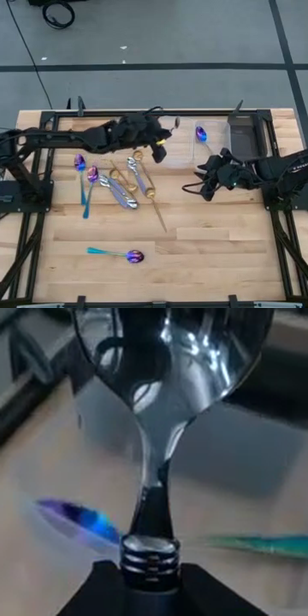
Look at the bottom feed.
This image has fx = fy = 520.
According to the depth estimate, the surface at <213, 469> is 0.40 m from the camera.
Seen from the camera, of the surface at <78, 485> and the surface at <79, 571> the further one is the surface at <78, 485>.
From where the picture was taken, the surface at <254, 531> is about 0.39 m away.
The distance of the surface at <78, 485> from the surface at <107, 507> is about 0.03 m.
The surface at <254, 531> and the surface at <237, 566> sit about 0.04 m from each other.
